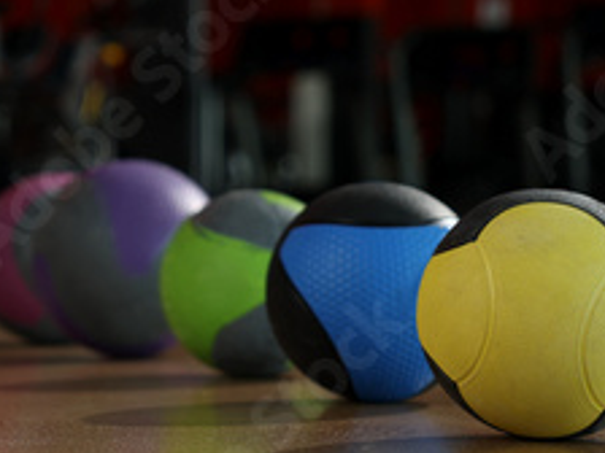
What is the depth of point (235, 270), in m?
3.223
